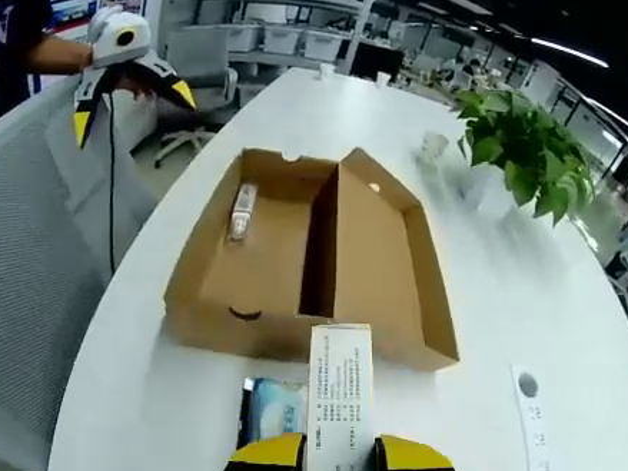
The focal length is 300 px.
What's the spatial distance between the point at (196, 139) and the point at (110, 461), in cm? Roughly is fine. 219 centimeters
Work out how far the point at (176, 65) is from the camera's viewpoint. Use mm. 1759 millimeters
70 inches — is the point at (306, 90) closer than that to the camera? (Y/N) Y
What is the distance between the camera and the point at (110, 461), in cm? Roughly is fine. 18 centimeters
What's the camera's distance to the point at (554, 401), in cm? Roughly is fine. 30 centimeters
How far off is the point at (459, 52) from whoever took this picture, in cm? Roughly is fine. 504 centimeters
